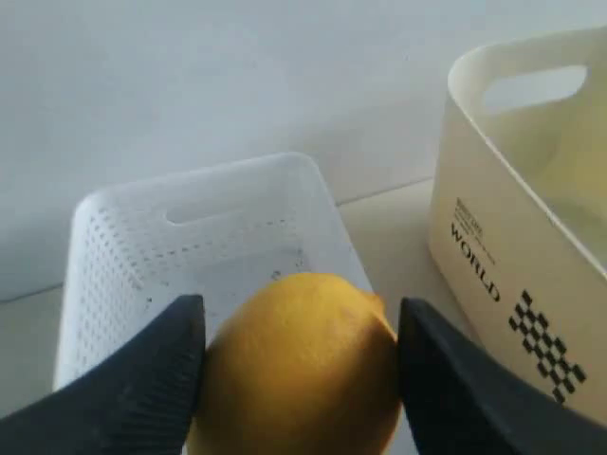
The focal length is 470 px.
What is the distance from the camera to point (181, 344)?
94 mm

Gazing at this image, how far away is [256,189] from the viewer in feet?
1.017

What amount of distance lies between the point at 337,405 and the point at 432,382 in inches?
1.17

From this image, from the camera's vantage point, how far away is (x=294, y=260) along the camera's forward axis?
348 mm

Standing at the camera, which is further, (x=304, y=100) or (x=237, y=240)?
(x=237, y=240)

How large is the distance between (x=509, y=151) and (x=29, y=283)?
358 millimetres

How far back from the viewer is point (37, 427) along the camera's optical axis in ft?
0.212

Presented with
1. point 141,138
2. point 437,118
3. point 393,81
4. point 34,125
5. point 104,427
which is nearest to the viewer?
point 104,427

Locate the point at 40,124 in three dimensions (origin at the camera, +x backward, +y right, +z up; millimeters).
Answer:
(-250, -139, 43)

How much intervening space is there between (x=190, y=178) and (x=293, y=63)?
0.308 ft

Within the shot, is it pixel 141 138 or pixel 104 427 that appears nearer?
pixel 104 427

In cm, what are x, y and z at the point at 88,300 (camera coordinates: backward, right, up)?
(-24.0, -10.9, -4.8)

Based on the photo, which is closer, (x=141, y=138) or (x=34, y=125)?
(x=34, y=125)

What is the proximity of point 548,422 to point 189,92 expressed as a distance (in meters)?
0.244

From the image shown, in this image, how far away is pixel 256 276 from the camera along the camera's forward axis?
1.109 feet

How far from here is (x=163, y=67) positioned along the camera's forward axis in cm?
25.3

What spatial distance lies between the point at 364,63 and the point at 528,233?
0.151 meters

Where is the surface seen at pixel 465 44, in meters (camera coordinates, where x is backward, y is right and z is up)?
(-0.319, 0.111, 0.110)

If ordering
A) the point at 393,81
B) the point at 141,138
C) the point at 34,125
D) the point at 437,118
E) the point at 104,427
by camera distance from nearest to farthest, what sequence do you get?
the point at 104,427 < the point at 34,125 < the point at 141,138 < the point at 393,81 < the point at 437,118

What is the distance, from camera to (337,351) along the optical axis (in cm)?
8.9

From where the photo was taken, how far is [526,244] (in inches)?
8.27

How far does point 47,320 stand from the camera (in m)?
0.321
